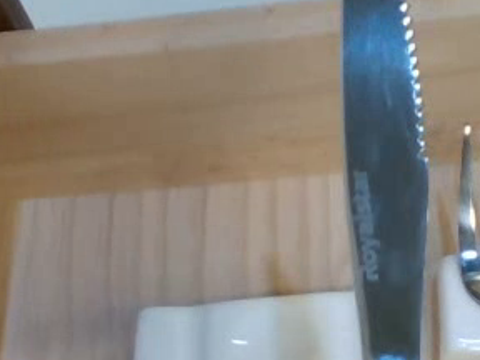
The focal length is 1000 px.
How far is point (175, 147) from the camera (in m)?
0.397
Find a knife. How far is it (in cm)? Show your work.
Position in the image: (380, 77)
Edge pixels: (348, 192), (426, 188)
Span in the image = sqrt((426 - 348)^2 + (192 - 188)^2) = 78 px
True span: about 1.3 cm
Distance = focal length * true span / span in the image = 1000 * 1.3 / 78 = 16.7 cm
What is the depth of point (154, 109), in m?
0.375
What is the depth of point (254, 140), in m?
0.392
